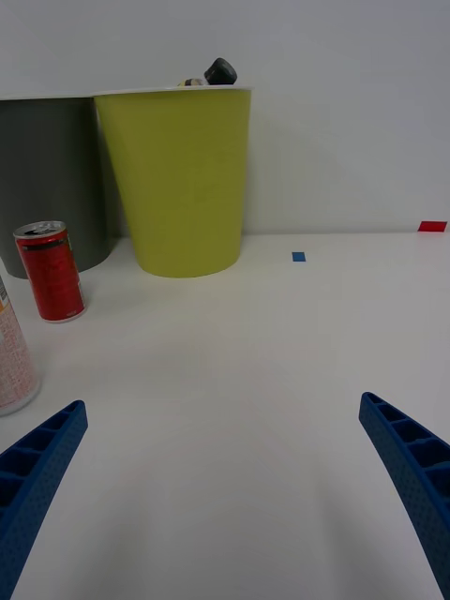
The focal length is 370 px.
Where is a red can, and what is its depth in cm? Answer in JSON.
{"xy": [47, 257], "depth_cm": 38.3}
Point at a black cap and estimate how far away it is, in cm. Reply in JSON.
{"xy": [219, 71], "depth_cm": 39.6}
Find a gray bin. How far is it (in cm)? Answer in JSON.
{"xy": [47, 159], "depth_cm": 44.5}
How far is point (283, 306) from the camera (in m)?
0.437
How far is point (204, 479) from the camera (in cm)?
24.3
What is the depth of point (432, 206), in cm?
62.3
